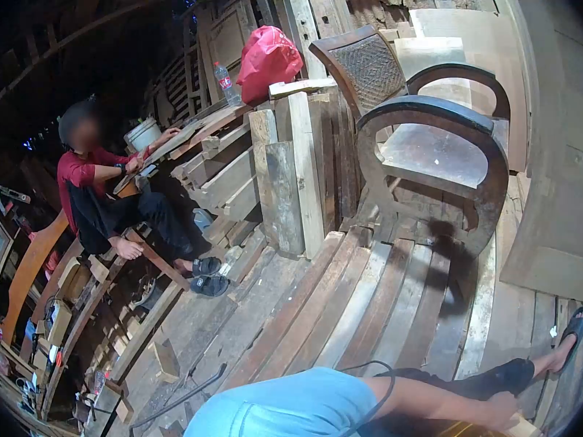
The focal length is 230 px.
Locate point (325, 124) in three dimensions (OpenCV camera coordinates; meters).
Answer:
(0.136, -0.381, 0.847)

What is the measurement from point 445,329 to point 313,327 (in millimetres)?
473

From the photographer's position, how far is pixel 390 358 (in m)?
0.506

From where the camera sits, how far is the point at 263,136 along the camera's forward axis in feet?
3.186

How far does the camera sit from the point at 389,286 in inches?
26.75

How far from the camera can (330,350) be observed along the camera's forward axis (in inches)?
23.58

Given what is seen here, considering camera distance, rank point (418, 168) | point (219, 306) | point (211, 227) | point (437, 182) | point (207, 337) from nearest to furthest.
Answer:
point (437, 182) < point (418, 168) < point (207, 337) < point (219, 306) < point (211, 227)

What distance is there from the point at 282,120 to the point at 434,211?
0.831 metres

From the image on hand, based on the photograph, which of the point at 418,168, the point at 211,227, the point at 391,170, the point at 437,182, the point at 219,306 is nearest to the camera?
the point at 437,182

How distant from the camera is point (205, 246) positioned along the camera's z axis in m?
1.321

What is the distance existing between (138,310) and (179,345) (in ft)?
1.616

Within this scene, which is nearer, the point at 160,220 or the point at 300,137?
the point at 300,137

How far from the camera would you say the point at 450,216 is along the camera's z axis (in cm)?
85.7

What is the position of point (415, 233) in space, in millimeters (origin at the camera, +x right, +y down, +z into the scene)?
(553, 67, 893)

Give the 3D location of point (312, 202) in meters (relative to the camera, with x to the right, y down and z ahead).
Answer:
(0.087, -0.065, 0.925)

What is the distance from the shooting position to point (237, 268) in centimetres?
113.9

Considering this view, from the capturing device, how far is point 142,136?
137.1 centimetres

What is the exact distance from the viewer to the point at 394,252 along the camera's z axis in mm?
756

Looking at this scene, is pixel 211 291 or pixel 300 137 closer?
pixel 300 137

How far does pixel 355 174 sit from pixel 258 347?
2.868 feet

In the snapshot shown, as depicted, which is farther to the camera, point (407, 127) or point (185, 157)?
point (185, 157)

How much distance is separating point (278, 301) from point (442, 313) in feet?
2.254

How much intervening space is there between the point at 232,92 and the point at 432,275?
1.421 meters
